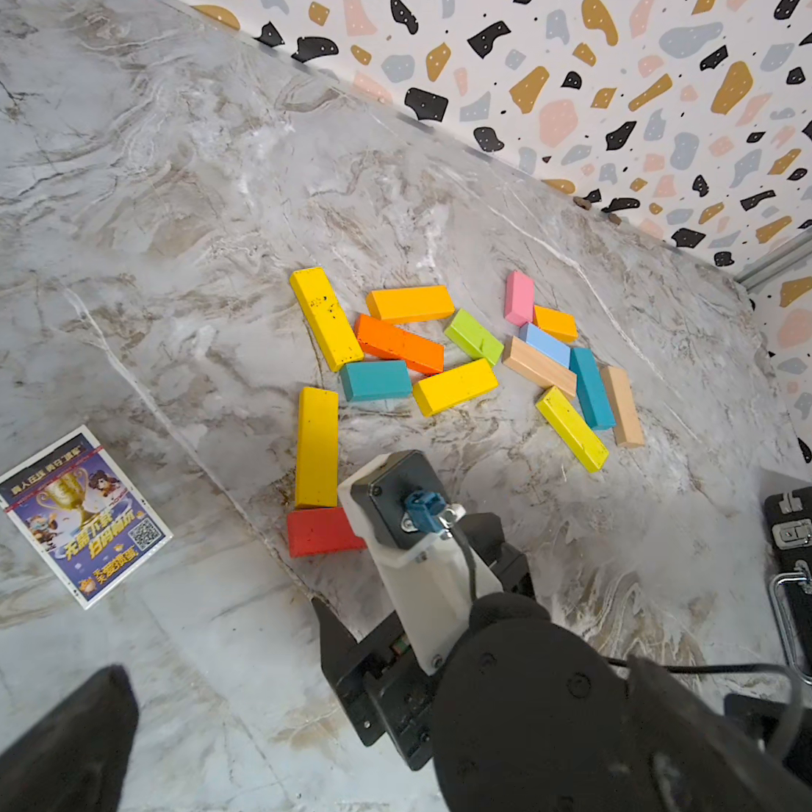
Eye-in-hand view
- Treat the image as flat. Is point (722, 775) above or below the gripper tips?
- below
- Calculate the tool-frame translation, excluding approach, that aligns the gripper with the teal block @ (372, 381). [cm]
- 0.3 cm to the left, then 8.6 cm down
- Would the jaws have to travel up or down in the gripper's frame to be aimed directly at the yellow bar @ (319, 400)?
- down
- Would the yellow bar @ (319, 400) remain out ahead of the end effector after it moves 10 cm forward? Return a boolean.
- true
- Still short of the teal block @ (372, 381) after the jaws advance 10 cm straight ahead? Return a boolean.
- true
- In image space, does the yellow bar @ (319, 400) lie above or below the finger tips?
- above
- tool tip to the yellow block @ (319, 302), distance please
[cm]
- 36.6 cm
